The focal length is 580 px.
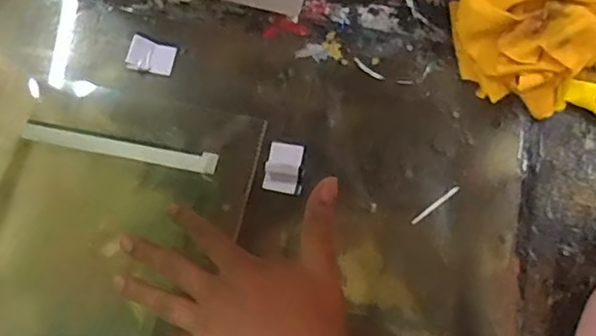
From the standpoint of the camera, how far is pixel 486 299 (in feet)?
1.798

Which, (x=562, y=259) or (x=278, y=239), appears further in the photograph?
(x=278, y=239)

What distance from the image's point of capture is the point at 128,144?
48.1cm

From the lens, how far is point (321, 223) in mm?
417

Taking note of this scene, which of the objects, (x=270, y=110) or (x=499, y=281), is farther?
(x=499, y=281)

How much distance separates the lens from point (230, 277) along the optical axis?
1.344ft

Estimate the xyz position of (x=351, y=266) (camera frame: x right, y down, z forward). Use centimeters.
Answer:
(5.3, 9.8, 57.4)

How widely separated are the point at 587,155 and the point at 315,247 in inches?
9.27

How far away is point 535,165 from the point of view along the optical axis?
1.534ft

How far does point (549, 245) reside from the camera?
44.6cm

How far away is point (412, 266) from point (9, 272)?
368 mm

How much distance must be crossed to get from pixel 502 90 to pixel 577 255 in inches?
5.54

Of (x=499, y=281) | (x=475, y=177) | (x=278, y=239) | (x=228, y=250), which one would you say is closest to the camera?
(x=228, y=250)

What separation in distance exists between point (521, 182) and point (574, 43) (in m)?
0.112

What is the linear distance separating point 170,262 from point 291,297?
94 millimetres

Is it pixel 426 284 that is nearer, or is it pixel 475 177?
pixel 475 177

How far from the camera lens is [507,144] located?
0.474 meters

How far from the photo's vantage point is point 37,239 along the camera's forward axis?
53.6 cm

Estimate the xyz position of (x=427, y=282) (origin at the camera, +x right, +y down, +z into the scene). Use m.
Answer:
(0.124, 0.110, 0.558)

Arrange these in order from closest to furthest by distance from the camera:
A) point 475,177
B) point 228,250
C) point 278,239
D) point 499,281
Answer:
point 228,250 → point 475,177 → point 499,281 → point 278,239

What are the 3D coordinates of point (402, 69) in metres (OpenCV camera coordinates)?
(0.088, -0.084, 0.494)

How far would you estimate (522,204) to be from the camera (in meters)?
0.458

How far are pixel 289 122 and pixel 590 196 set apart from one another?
0.805 feet
